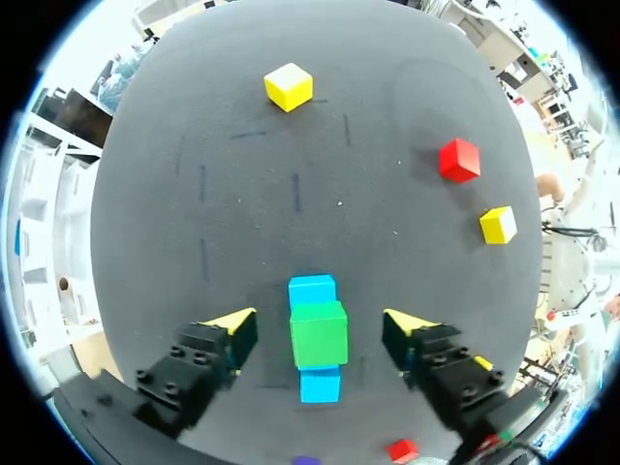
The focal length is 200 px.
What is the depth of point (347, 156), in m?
0.163
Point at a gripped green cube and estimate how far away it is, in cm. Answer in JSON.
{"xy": [317, 324], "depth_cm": 9.8}
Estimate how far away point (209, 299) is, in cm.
15.2
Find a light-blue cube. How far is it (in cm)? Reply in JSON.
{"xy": [306, 290], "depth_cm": 12.8}
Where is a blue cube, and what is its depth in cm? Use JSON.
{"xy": [320, 383], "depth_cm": 12.5}
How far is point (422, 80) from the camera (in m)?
0.172
